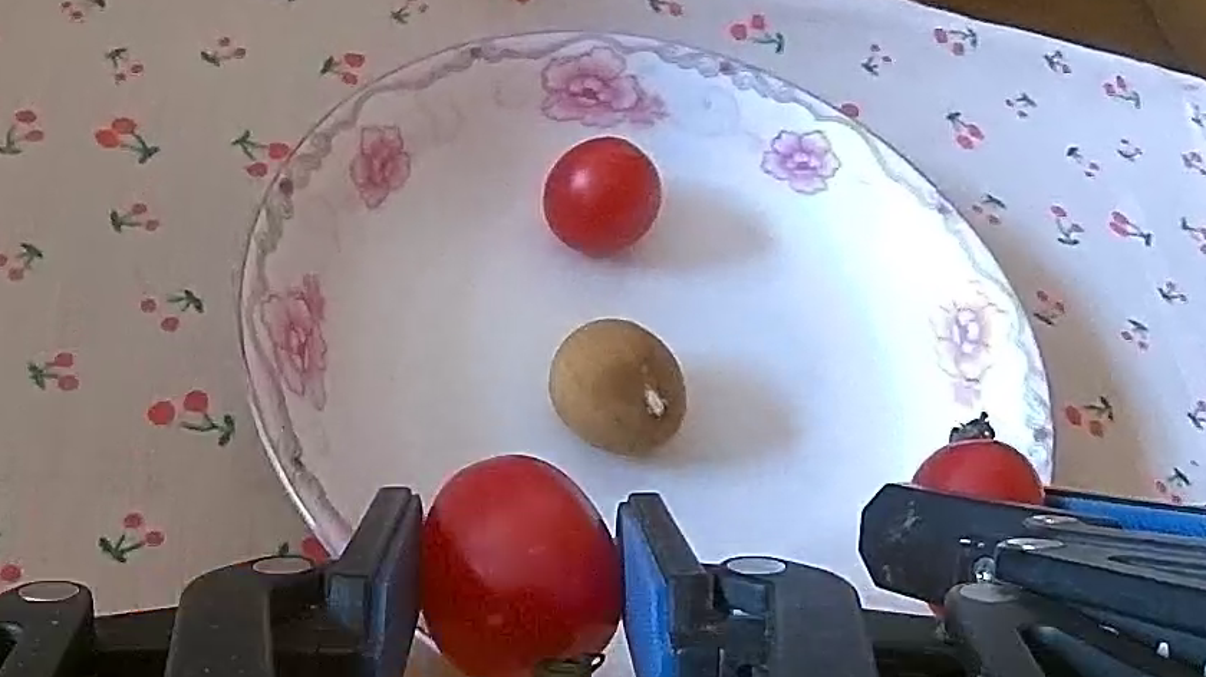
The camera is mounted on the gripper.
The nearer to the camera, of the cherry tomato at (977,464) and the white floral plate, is the cherry tomato.
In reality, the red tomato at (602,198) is 2.8 centimetres wide.
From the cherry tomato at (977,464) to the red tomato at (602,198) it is 10.9 centimetres.
